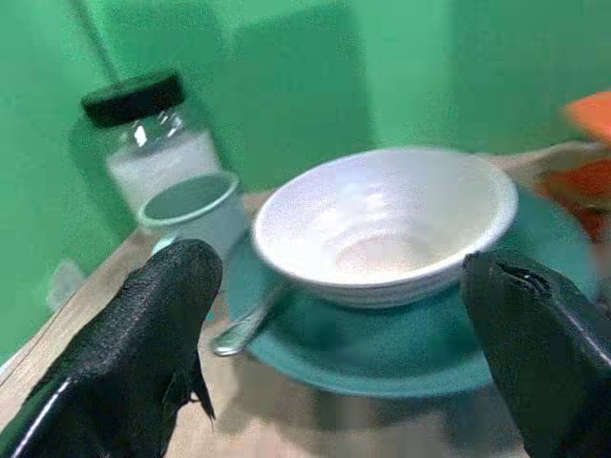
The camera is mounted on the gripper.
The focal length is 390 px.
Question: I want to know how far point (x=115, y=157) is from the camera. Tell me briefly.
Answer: Point (x=115, y=157) sits about 35.2 cm away.

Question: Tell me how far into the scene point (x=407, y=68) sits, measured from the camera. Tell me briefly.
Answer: Around 36.9 cm.

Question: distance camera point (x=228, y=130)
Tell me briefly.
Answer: Estimated at 42.2 cm.

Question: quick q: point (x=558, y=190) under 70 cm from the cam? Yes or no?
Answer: yes

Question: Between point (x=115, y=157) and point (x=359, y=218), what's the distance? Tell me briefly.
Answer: ~22.8 cm

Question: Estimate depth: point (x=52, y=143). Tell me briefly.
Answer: About 36.2 cm from the camera.

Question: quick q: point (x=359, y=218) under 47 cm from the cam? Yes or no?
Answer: yes

